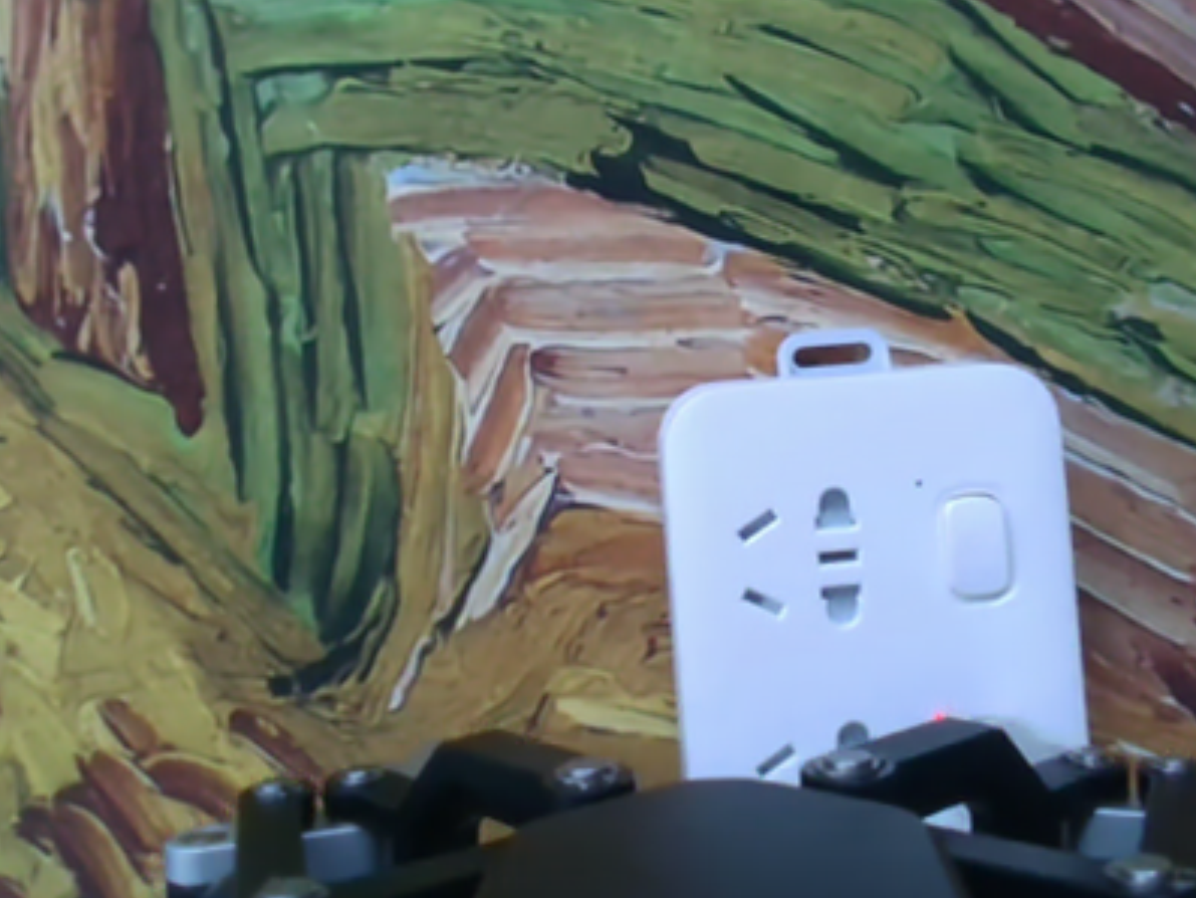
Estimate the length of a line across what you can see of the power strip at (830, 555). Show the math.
Physical size ≈ 7.1 cm
Edge pixels: (670, 568), (1066, 536)
Size in the image = sqrt((1066 - 670)^2 + (568 - 536)^2) = 397 px
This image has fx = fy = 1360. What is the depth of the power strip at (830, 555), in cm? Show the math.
Distance from the camera = focal length * physical size / size in the image = 1360 * 7.1 / 397 = 24.3 cm
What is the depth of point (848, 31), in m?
0.270
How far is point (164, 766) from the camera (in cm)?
25.8
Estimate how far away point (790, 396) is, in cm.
24.1
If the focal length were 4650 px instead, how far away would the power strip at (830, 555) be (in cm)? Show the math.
Distance from the camera = focal length * physical size / size in the image = 4650 * 7.1 / 397 = 83.2 cm
